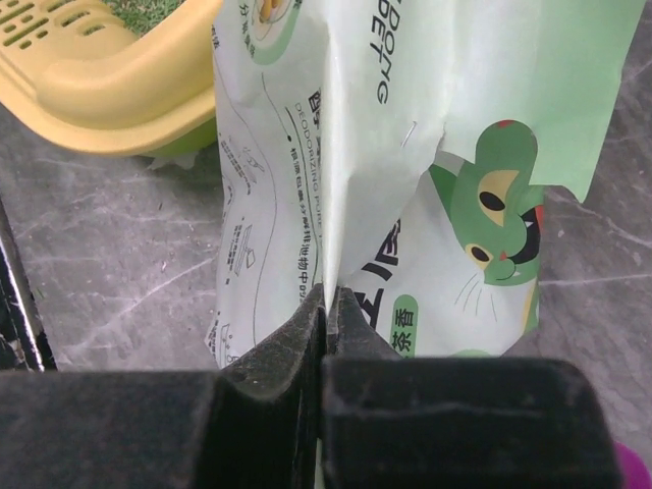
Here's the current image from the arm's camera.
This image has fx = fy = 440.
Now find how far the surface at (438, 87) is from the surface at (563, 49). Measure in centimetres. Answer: About 4.0 centimetres.
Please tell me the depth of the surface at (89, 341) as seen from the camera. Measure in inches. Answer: About 11.9 inches.
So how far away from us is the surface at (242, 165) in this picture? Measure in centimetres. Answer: About 20.7 centimetres.
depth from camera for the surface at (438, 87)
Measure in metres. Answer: About 0.146 metres.
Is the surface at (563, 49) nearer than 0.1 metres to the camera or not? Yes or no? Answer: No.
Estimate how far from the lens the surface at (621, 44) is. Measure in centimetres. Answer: About 12.9 centimetres.
